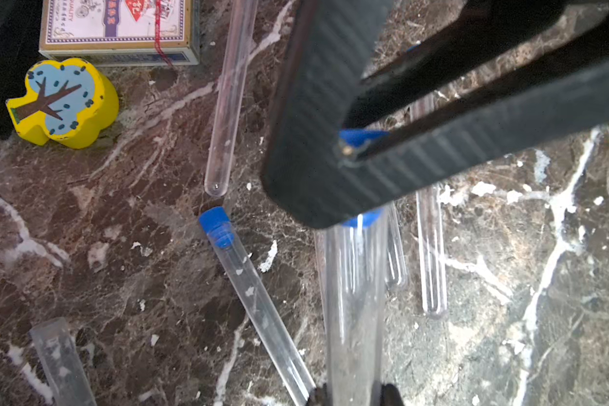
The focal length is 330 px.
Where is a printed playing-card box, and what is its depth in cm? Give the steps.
Position in the image: (106, 1)
Endpoints: (43, 12), (198, 10)
Span in the image = √((198 − 43)² + (12 − 10)²) = 155 px
Real span ≈ 9.1 cm
Distance = focal length × real span ÷ span in the image = 330 × 9.1 ÷ 155 = 19.4 cm
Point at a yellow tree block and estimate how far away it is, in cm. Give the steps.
Position in the image: (67, 107)
Endpoints: (31, 141), (95, 68)
Span in the image = √((95 − 31)² + (141 − 68)²) = 97 px
Real span ≈ 5.6 cm
Distance = focal length × real span ÷ span in the image = 330 × 5.6 ÷ 97 = 19.1 cm
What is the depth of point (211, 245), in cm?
20.2
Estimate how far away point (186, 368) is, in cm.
19.1
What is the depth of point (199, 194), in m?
0.21
